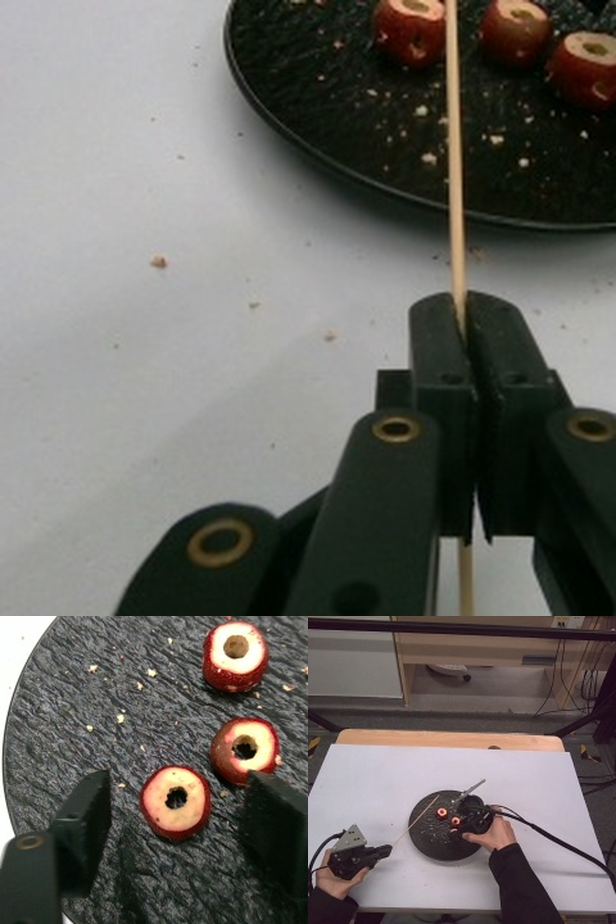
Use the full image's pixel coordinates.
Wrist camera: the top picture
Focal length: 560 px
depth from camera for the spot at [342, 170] 16.4 centimeters
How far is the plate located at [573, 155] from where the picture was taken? 18.6 centimeters
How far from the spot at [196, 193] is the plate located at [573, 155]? 13.1 centimeters
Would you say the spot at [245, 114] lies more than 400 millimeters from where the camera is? no
